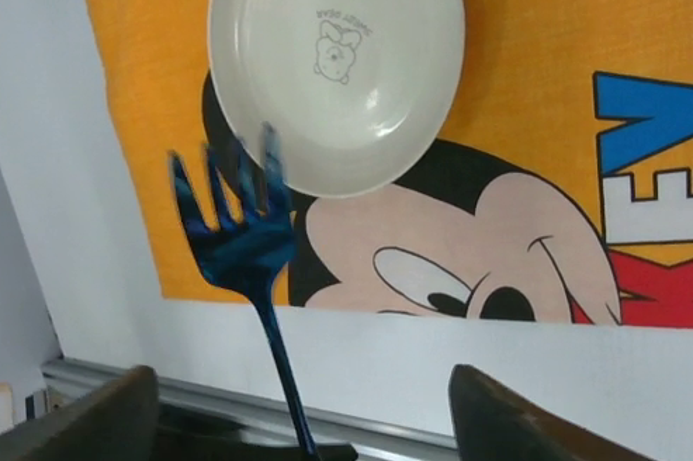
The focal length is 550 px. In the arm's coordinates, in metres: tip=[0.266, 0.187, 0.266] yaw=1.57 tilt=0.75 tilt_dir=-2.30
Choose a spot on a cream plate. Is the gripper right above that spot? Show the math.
Cream plate: pixel (336, 47)
Where the gripper would land: (539, 198)
Error right in the picture ~ -0.147 m
Error up in the picture ~ 0.086 m
Picture right, in the arm's axes = (cos(yaw), sin(yaw)) = (cos(1.57), sin(1.57)) = (0.001, 1.000)
Picture up, in the arm's axes = (-sin(yaw), cos(yaw)) = (-1.000, 0.001)
Move = error right * picture right + error up * picture up = -0.147 * (0.001, 1.000) + 0.086 * (-1.000, 0.001) = (-0.086, -0.147) m
Target = tip + move = (0.266, 0.187) + (-0.086, -0.147) = (0.180, 0.040) m
Distance to move = sqrt((-0.086)**2 + (-0.147)**2) = 0.170 m
Lined up (within 0.02 m)? 0.170 >= 0.02, so no
